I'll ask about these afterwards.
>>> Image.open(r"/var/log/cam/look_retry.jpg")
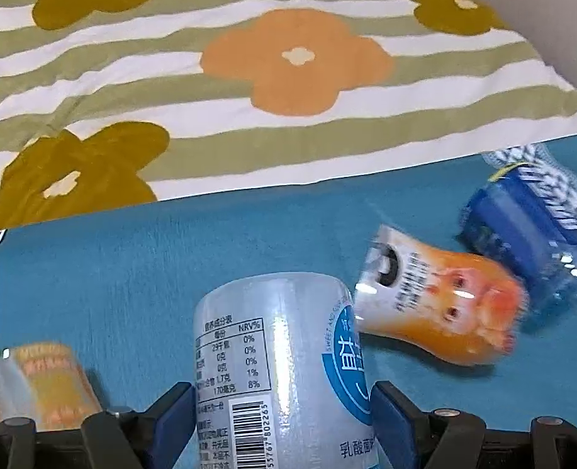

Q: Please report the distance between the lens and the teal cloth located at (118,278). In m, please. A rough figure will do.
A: 0.27
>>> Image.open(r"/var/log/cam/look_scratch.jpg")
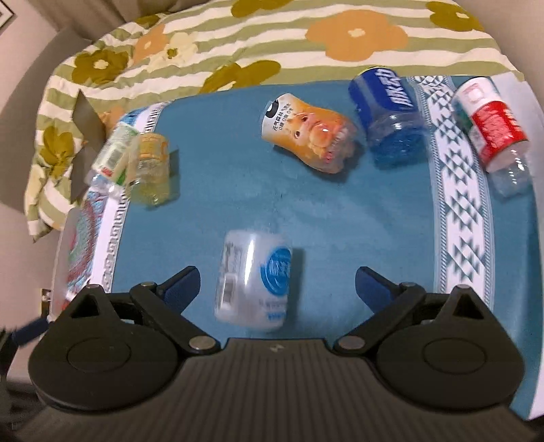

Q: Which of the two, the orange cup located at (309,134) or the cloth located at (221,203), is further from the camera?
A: cloth
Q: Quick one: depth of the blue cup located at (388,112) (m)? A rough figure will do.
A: 0.19
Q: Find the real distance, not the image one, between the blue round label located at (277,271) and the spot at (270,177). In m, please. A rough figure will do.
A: 0.12
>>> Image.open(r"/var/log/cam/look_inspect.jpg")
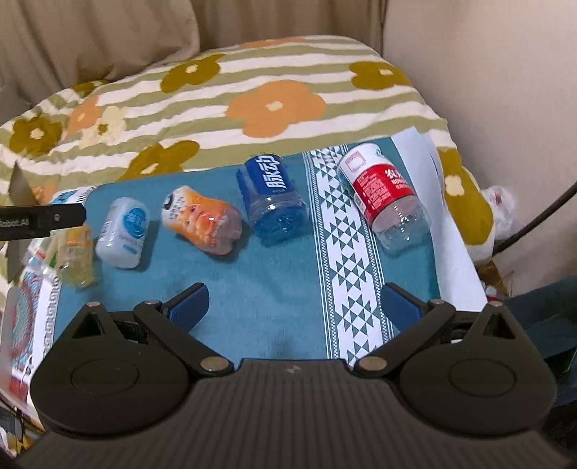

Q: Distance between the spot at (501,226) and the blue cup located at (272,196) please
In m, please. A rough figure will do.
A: 0.67
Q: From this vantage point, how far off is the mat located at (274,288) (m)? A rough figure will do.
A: 0.28
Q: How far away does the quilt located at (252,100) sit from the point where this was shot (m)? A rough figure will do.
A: 0.76
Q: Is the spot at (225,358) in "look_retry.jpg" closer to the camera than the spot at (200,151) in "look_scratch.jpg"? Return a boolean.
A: True
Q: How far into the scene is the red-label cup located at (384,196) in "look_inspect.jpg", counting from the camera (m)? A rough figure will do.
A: 0.27
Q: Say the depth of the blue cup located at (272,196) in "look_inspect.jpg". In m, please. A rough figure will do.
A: 0.27
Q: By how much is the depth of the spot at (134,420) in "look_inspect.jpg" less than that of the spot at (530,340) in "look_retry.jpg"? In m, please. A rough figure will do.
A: 0.23
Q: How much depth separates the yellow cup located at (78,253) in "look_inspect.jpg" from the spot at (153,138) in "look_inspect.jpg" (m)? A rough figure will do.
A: 0.46
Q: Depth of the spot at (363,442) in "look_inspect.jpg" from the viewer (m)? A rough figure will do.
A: 0.03
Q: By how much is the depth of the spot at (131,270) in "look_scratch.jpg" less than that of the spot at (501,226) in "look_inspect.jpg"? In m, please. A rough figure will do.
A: 0.29
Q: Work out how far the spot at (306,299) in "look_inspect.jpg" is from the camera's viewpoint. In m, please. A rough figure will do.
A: 0.27
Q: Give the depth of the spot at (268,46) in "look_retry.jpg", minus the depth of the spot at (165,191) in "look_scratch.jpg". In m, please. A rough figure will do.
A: 0.42
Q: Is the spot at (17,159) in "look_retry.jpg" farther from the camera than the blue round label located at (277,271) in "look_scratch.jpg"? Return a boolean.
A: True
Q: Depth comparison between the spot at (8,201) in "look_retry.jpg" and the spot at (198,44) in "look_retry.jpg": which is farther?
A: spot at (198,44) in "look_retry.jpg"
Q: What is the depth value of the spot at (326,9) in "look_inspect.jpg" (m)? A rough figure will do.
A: 1.02
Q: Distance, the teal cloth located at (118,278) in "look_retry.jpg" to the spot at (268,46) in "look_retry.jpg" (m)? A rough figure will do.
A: 0.55
